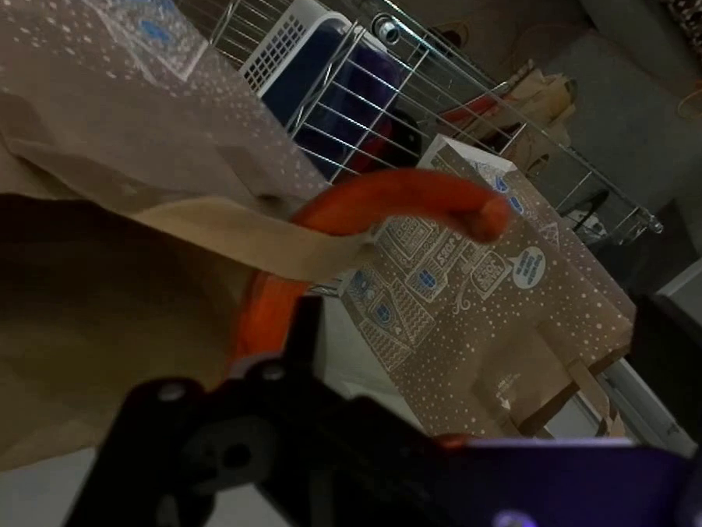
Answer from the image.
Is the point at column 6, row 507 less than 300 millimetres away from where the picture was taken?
No
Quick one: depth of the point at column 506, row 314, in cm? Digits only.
70.9
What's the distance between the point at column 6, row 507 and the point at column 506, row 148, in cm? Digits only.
103.9
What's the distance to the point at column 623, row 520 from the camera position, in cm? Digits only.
7.9
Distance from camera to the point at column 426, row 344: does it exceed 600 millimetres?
Yes
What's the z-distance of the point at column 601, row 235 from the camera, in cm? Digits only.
121.3
